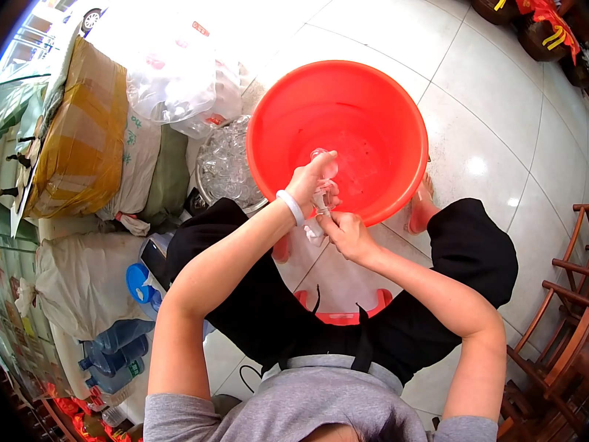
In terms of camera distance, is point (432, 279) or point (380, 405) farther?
point (432, 279)

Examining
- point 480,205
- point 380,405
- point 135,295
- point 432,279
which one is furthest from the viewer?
point 135,295

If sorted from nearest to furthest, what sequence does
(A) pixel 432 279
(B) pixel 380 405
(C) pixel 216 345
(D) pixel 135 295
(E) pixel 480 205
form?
1. (B) pixel 380 405
2. (A) pixel 432 279
3. (E) pixel 480 205
4. (D) pixel 135 295
5. (C) pixel 216 345

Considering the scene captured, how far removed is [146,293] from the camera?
1.547 ft

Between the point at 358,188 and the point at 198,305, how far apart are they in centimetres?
56.6

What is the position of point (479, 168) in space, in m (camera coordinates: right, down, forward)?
(0.662, -0.191, 0.596)

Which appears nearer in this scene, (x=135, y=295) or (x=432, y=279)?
(x=432, y=279)

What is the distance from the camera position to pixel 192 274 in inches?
10.58

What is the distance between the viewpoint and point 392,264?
290 millimetres

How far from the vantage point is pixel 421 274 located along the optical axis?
0.268m

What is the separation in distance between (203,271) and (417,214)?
574 millimetres

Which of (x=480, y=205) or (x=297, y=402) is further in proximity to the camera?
(x=480, y=205)

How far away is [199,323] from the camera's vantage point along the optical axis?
26.8 cm

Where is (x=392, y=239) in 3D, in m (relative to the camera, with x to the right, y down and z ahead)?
(0.321, 0.063, 0.696)

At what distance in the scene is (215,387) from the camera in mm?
848

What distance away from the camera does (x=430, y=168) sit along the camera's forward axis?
0.652 m

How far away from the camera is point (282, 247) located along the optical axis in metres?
0.681

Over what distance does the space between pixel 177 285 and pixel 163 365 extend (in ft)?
0.360

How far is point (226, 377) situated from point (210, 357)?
125mm

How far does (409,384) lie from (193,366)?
892 mm

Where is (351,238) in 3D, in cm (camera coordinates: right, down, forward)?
(8.1, 2.5, 31.8)

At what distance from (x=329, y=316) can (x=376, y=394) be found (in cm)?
36.2

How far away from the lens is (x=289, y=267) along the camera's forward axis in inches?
29.23
